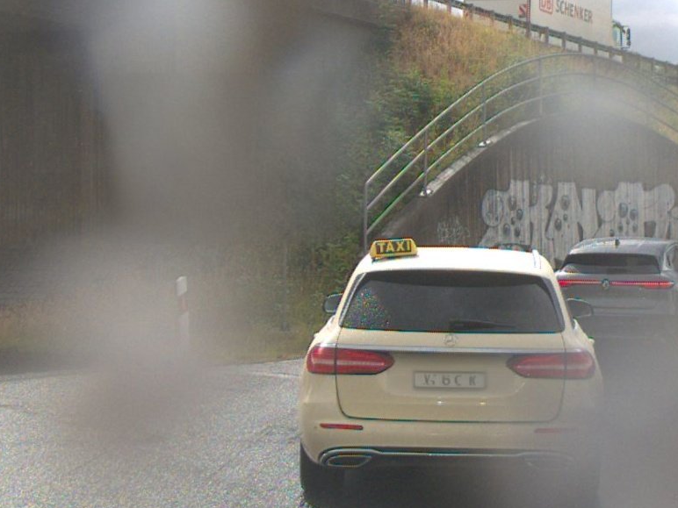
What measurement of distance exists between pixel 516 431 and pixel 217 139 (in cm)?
1530

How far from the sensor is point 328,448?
7.78 meters

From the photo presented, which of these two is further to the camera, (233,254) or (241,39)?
(241,39)

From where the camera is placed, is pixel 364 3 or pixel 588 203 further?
pixel 364 3

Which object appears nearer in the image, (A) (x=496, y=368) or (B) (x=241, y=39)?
(A) (x=496, y=368)

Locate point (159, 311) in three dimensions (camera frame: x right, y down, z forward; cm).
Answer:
(-298, 91, 2441)

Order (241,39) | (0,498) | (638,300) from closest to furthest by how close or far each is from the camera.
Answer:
(0,498) → (638,300) → (241,39)

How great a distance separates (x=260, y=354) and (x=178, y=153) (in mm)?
4564

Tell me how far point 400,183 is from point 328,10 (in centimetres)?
599

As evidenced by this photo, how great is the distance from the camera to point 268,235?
89.3ft

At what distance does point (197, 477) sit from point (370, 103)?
20756 mm

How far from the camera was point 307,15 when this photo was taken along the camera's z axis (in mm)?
31675

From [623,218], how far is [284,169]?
36.9ft

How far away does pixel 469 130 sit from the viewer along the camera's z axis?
29460 mm

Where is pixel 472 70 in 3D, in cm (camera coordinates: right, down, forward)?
(303, -398, 3209)

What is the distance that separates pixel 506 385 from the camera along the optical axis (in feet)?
25.3

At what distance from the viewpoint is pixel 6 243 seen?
97.9ft

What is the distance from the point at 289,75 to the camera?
31.1m

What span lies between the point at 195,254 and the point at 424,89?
7.03 m

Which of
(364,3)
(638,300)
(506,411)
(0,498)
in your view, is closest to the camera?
(506,411)

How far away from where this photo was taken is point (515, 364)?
306 inches

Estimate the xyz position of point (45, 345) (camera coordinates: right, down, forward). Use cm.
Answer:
(-426, 127, 2157)

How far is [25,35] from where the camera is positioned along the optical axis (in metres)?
29.5
